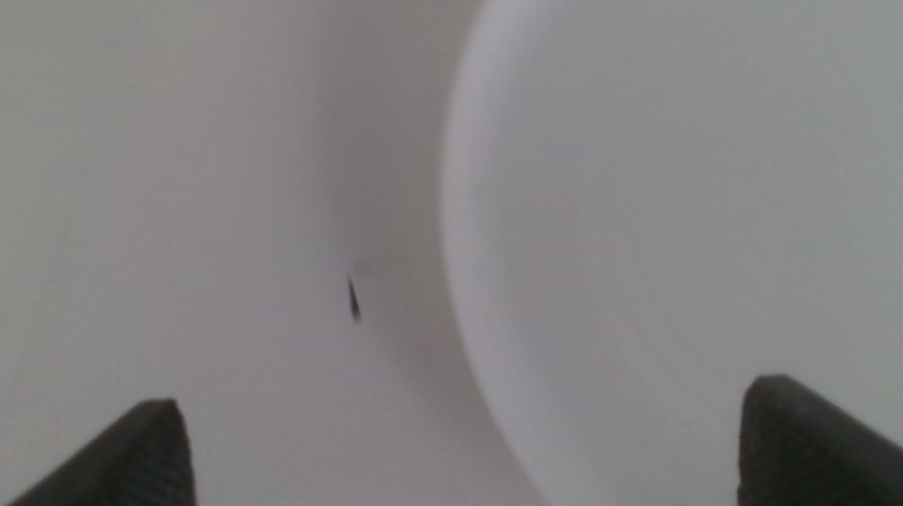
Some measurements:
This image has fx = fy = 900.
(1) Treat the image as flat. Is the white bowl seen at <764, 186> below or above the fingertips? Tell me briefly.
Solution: The white bowl seen at <764, 186> appears above the fingertips in the image.
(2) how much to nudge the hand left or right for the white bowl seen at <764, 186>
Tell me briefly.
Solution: I'd say 7.8 centimeters right.
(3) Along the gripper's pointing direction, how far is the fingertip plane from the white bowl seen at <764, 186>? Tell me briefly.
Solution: About 12.0 centimeters.
